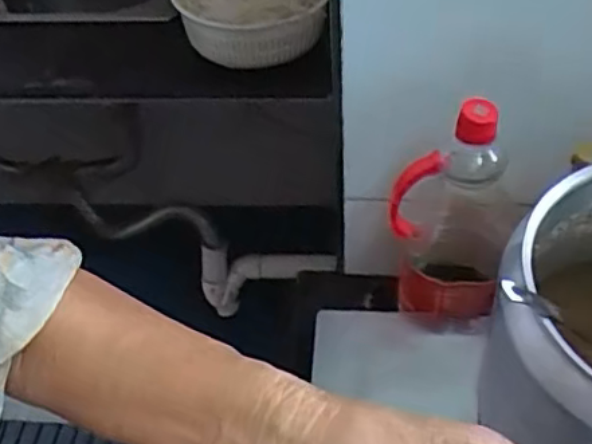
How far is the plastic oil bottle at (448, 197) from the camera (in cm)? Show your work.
Endpoints: (464, 100), (488, 315)
Actual size ≈ 20.6 cm
Apparent size = √((488 − 464)² + (315 − 100)²) = 216 px
Focal length ≈ 760 px
Distance = focal length × actual size ÷ apparent size = 760 × 20.6 ÷ 216 = 72.5 cm
